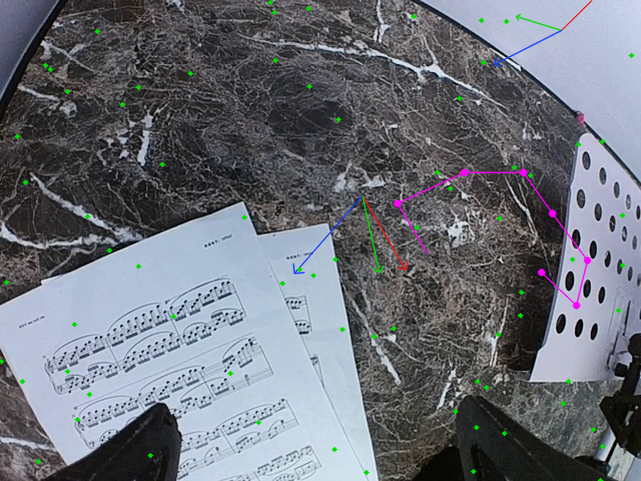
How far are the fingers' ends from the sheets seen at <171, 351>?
Around 6.0 inches.
